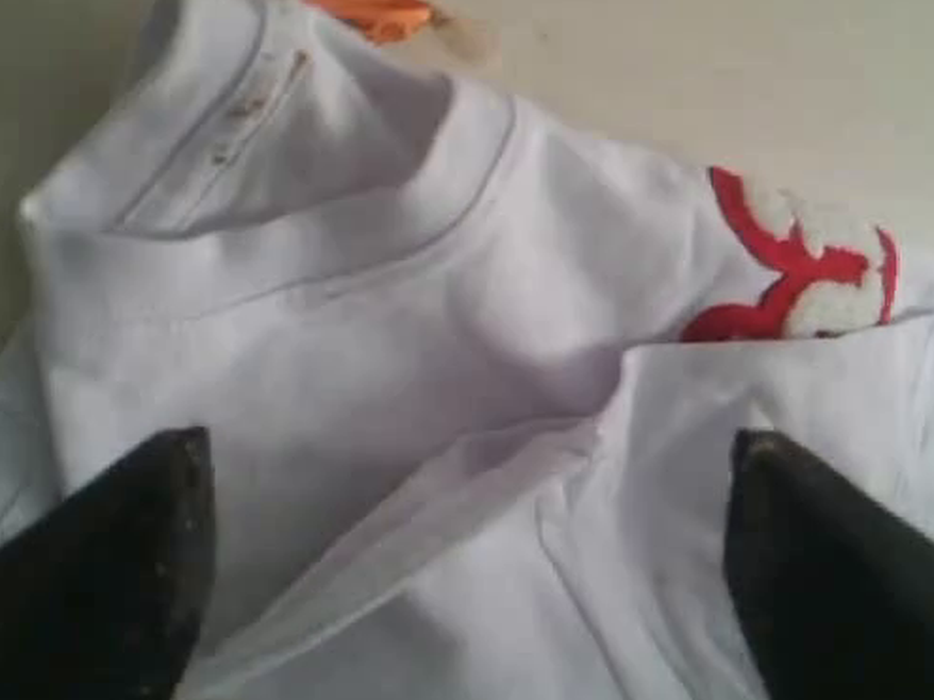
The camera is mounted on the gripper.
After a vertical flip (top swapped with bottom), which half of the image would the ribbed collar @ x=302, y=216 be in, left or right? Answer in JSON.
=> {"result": "left"}
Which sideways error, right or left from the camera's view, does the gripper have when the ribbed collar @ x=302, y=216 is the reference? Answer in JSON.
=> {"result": "right"}
